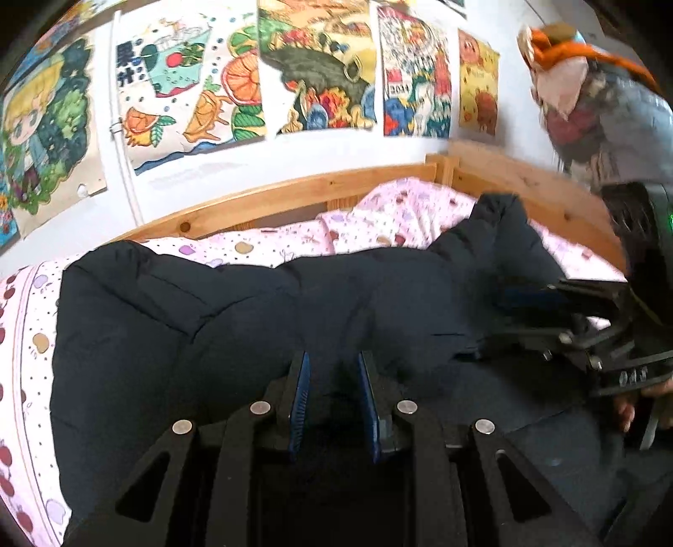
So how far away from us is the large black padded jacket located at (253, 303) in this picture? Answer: 15.0 cm.
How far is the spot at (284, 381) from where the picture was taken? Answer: 9.5 cm.
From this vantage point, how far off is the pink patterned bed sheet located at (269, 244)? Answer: 27.0 cm.
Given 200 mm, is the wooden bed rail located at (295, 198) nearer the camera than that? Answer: Nope.
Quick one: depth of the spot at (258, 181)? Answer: 46.4 cm.
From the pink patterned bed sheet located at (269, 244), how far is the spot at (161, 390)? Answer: 19.2 cm.
